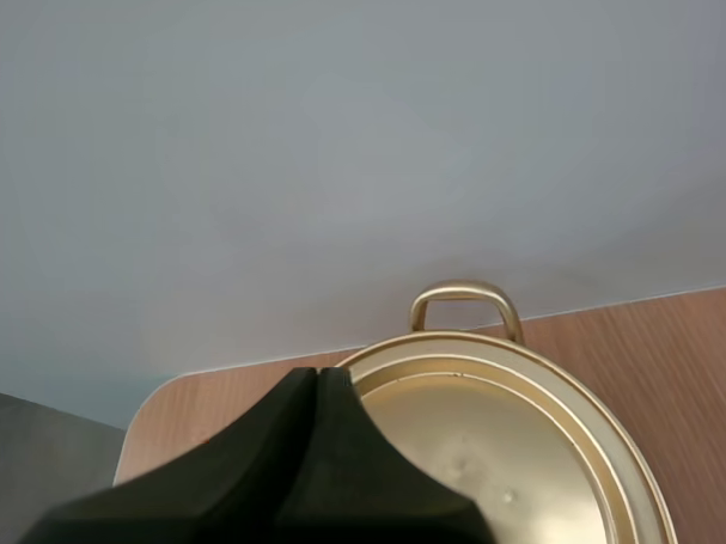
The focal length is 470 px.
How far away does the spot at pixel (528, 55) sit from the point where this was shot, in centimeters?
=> 14.4 centimeters
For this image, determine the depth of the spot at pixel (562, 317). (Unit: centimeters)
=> 28.7 centimeters
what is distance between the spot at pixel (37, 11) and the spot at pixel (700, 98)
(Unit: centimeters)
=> 21.0 centimeters
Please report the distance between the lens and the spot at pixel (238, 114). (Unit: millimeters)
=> 160 millimeters
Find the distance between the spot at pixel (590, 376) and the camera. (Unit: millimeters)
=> 263 millimeters
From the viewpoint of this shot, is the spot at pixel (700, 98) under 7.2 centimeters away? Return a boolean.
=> false
